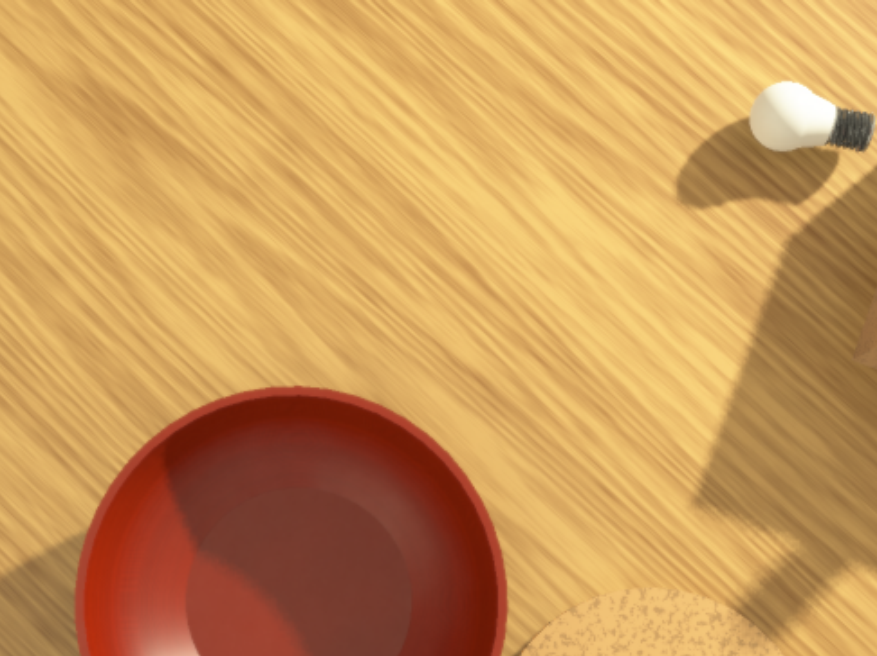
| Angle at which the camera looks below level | 79 degrees |
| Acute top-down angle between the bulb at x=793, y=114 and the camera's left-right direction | 12 degrees |
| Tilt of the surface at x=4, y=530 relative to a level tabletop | 0 degrees |
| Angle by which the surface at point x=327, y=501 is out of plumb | 89 degrees |
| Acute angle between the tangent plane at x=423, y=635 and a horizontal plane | 32 degrees |
